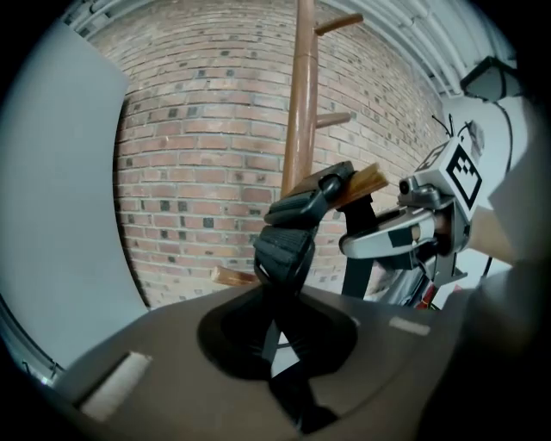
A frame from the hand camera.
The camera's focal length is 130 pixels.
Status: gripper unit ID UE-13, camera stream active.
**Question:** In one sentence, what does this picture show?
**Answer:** A fisheye wrist-camera view shows a black gripper in front of a wooden stand with pegs, with a brick wall behind it and another device bearing a black-and-white square marker on the right.

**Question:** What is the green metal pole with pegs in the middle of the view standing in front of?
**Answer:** It's brown and wooden, not green metal; a brick wall.

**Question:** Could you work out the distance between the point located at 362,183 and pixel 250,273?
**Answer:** 573 mm

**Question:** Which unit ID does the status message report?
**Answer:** The reported unit ID is UE-13.

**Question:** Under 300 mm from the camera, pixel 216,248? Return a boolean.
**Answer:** false

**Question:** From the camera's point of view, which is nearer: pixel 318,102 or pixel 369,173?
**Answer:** pixel 369,173

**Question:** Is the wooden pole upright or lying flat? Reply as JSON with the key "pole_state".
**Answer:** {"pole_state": "upright"}

